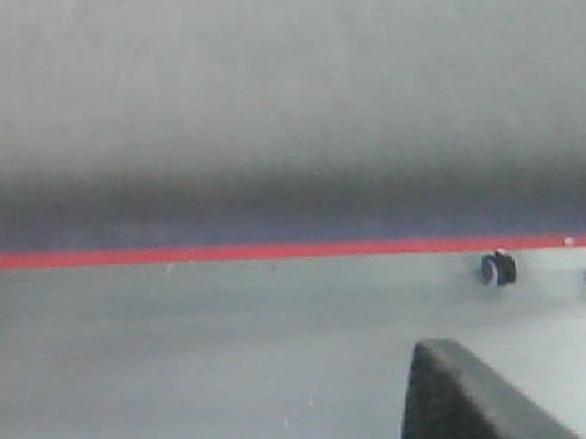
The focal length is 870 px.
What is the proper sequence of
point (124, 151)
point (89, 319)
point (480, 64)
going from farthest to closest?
1. point (89, 319)
2. point (480, 64)
3. point (124, 151)

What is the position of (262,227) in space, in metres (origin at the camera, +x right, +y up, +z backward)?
(-0.018, -0.005, -0.531)

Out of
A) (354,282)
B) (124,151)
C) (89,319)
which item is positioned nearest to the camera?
(124,151)

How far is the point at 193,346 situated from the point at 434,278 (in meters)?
0.467

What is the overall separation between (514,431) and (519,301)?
1.566 m

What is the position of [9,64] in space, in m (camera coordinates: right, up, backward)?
(-0.185, 0.102, -0.554)

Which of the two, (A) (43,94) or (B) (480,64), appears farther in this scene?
(B) (480,64)

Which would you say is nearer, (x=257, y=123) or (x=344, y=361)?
(x=257, y=123)

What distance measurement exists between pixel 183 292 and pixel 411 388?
142.5cm

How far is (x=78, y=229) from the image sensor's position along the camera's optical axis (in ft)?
1.662

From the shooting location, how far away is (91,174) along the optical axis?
1.658 ft

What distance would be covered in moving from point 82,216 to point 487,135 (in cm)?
25.9

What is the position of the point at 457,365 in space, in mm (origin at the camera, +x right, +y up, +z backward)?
(20, -18, -114)

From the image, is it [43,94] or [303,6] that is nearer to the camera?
[43,94]

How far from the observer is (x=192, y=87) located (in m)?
0.556

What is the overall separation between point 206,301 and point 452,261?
44.2 centimetres

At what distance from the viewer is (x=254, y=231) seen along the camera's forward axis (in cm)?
53.0

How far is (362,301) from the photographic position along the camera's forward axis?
1567mm

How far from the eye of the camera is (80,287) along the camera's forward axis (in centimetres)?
150.2

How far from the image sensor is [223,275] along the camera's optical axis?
61.01 inches

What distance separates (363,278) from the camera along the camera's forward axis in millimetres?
1609

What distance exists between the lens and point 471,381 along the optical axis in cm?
11.0

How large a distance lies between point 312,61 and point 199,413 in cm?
87.7
